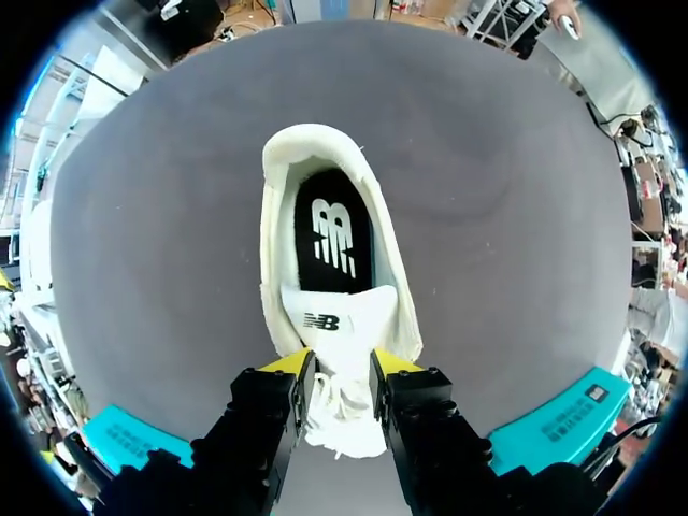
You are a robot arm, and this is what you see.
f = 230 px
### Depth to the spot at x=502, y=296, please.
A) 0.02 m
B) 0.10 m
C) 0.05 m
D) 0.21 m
D

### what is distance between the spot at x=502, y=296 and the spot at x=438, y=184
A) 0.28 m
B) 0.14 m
B

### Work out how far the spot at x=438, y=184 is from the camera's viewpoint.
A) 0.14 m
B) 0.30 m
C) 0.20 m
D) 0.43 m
C

